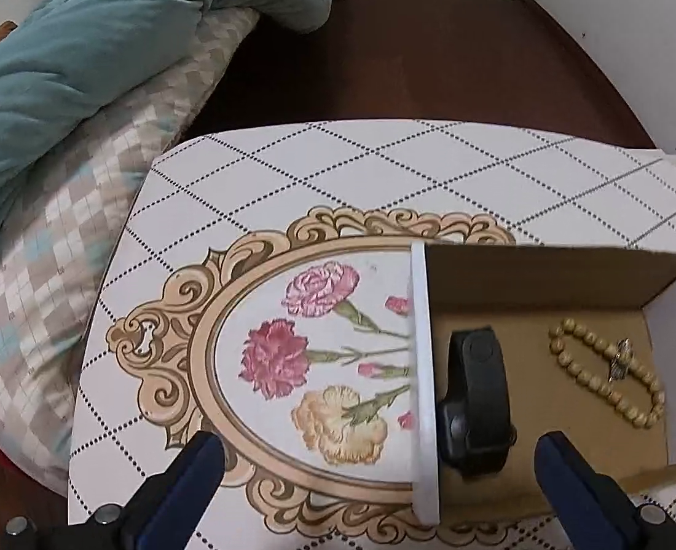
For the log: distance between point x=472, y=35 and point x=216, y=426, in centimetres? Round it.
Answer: 169 centimetres
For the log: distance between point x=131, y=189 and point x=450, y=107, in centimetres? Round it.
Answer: 98 centimetres
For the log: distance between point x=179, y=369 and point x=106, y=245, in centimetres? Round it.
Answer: 17 centimetres
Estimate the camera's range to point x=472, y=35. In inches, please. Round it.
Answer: 51 inches
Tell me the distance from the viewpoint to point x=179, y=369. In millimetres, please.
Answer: 227 millimetres
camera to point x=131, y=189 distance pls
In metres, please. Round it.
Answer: 0.34 metres
